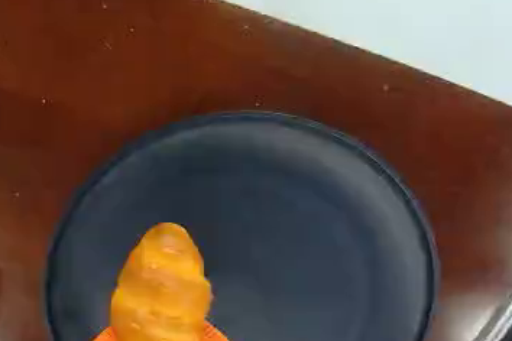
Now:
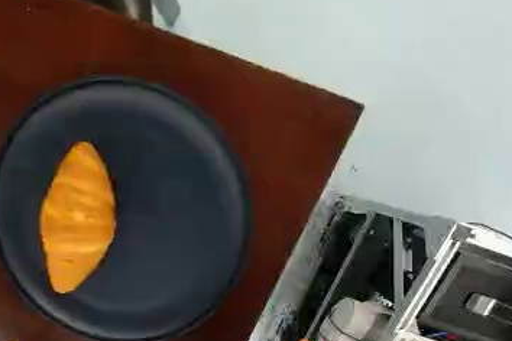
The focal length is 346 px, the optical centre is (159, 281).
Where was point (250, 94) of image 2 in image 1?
[442, 128]
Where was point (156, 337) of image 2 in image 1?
out of view
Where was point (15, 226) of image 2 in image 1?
[80, 316]
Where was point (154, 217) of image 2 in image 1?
[279, 300]
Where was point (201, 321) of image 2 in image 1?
out of view
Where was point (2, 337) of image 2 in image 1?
out of view
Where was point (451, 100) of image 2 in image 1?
out of view
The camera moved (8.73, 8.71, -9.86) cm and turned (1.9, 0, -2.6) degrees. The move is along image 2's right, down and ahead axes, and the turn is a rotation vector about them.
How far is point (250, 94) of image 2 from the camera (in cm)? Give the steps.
Match in image 1: (442, 128)
Lens distortion: small
Corrected for the turn = (442, 128) rotated by (-1.9, 0, 2.6) degrees = (445, 154)
Disparity in x = 445 - 250 = 195 px
Pixels from centre = 445 - 159 = 286 px
Depth = (focal length * move right - pixels from centre * move ahead) / disparity = (346 * 8.73 - 286 * (-9.86)) / 195 = (3020.58 - (-2819.96)) / 195 = 5840.54 / 195 = 30.0 cm
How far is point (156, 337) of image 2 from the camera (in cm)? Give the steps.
Match in image 1: out of view, so can't triangulate
Depth: about 36.7 cm
